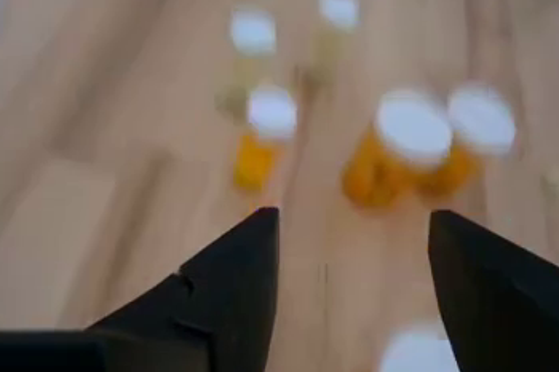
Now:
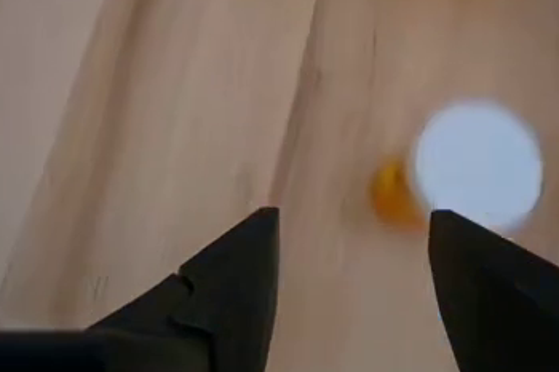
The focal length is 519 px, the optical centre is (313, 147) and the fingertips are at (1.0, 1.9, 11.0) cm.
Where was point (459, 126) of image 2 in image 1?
[413, 353]
